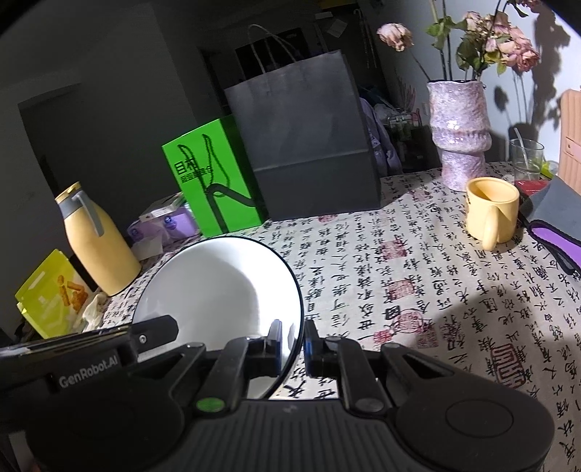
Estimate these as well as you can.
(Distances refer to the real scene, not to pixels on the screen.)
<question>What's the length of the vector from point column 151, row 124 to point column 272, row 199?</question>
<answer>About 268.2 centimetres.</answer>
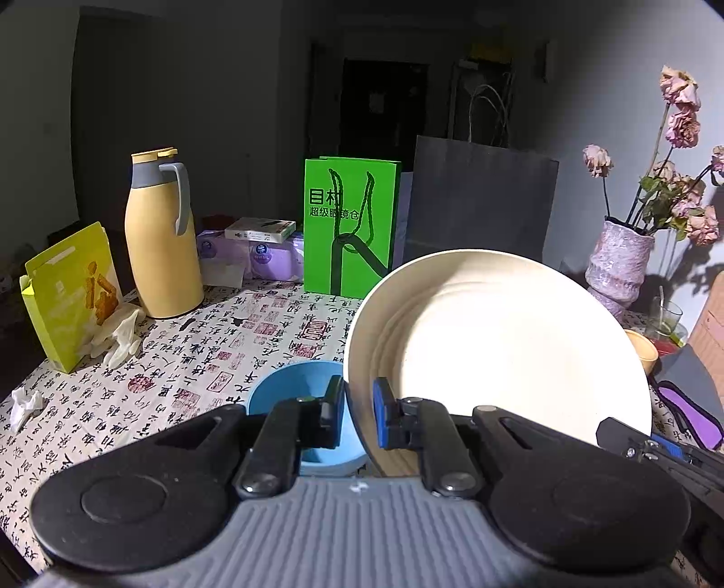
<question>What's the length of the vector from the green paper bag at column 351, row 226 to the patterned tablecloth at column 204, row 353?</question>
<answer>About 35.4 centimetres.</answer>
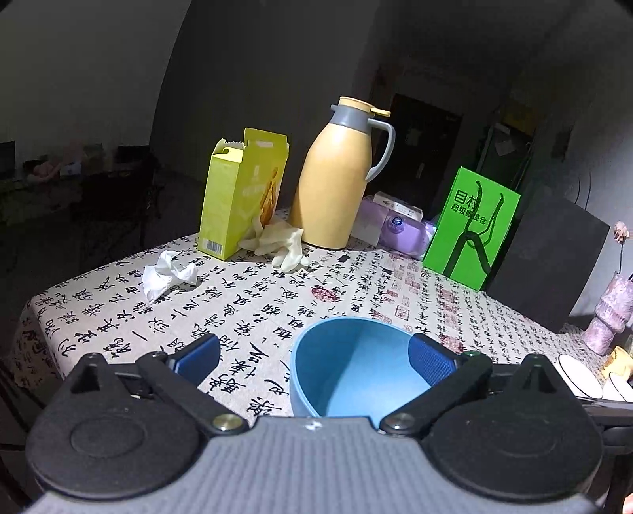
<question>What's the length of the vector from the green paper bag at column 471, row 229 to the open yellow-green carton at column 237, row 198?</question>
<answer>About 56.4 centimetres.</answer>
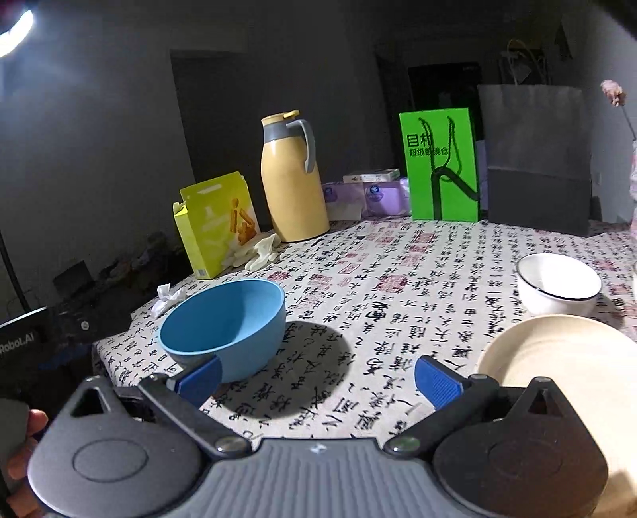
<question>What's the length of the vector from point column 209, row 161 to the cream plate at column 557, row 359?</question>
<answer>About 339.6 centimetres.</answer>
